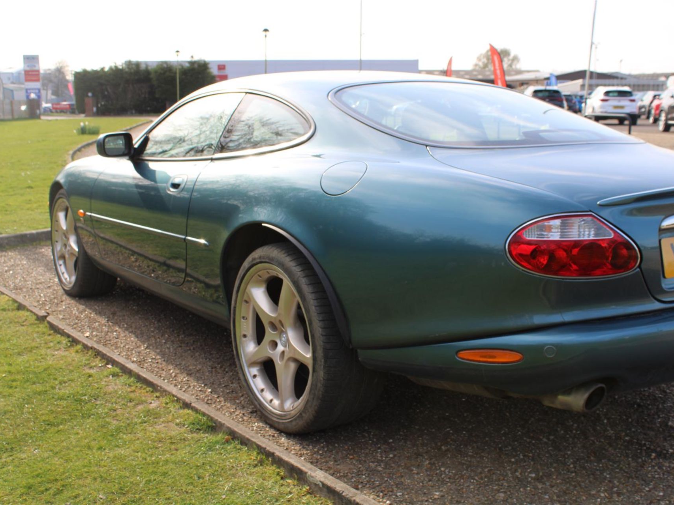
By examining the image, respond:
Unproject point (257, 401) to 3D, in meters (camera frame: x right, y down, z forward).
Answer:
(-0.34, 0.64, 3.01)

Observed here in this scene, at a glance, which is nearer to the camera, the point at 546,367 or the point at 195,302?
the point at 546,367

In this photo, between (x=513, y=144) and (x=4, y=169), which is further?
(x=4, y=169)

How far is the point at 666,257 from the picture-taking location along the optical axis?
88.3 inches

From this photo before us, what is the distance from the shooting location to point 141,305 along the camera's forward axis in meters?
4.81

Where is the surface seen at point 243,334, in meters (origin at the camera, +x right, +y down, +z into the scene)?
(-0.41, 0.36, 3.11)

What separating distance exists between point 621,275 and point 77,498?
1928 millimetres

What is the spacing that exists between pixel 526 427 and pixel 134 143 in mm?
2680

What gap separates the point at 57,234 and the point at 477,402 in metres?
3.36

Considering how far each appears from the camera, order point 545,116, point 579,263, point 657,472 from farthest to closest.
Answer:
1. point 545,116
2. point 657,472
3. point 579,263

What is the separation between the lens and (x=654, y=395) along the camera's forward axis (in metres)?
3.22

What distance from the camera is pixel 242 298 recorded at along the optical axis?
306 cm

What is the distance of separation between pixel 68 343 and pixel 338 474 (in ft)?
6.96

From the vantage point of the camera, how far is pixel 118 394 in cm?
327

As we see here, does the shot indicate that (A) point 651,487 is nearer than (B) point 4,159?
Yes

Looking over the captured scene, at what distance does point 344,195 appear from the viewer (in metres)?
2.57

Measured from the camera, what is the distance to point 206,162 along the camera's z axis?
3.43m

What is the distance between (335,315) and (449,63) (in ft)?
71.0

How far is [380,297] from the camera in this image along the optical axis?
7.98ft

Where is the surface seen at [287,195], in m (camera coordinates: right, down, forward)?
(-0.19, -0.22, 2.77)

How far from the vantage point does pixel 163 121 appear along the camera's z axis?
4.16 metres

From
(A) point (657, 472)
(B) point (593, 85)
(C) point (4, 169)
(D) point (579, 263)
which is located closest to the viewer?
(D) point (579, 263)

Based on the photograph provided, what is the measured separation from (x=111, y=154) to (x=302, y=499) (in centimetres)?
246
